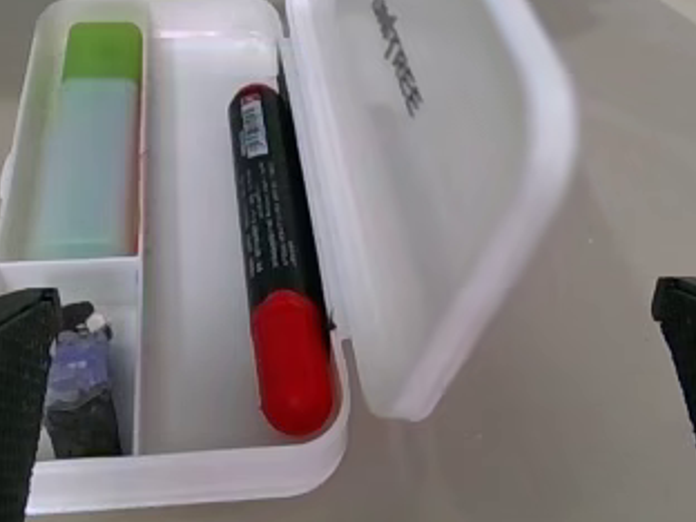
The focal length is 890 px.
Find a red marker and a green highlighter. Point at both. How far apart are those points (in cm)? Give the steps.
Red marker: at (282, 268), depth ~ 24.5 cm
Green highlighter: at (88, 179), depth ~ 26.5 cm
Difference across the image ~ 6.4 cm
Depth difference = 26.5 - 24.5 = 2.0 cm
Distance = sqrt(difference across the image**2 + depth difference**2) = sqrt(6.4**2 + 2.0**2) = 6.7 cm
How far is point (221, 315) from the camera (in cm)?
27.0
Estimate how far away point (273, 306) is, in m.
0.23
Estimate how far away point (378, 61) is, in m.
0.24
